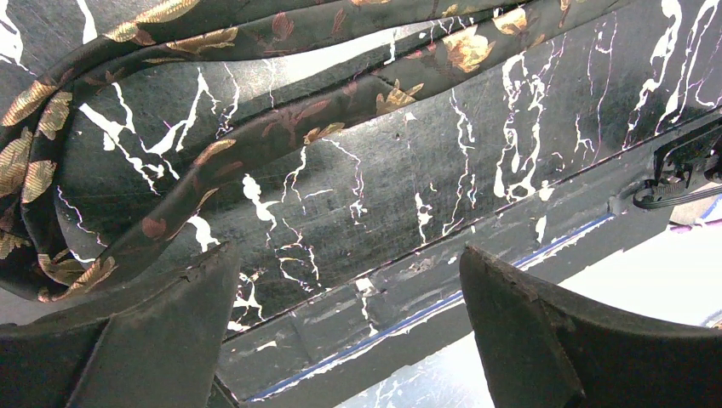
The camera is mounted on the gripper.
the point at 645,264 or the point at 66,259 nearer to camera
point at 66,259
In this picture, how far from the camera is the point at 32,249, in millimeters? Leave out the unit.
160
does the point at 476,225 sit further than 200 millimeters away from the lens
yep
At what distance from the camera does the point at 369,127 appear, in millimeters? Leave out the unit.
205
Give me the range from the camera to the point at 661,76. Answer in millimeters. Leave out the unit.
282
